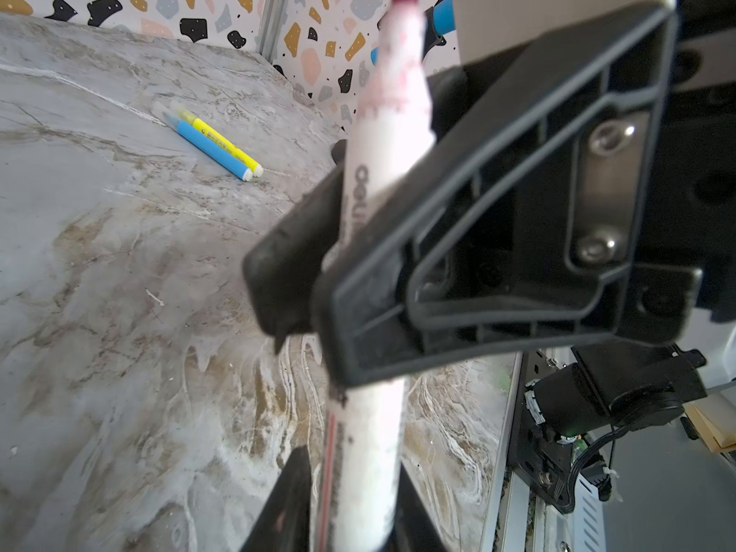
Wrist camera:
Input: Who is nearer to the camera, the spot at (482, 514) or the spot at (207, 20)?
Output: The closer one is the spot at (482, 514).
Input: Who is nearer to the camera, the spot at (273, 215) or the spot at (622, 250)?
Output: The closer one is the spot at (622, 250).
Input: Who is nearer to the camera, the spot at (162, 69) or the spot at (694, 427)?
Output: The closer one is the spot at (162, 69).
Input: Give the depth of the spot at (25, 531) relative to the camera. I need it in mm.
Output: That's 130 mm.
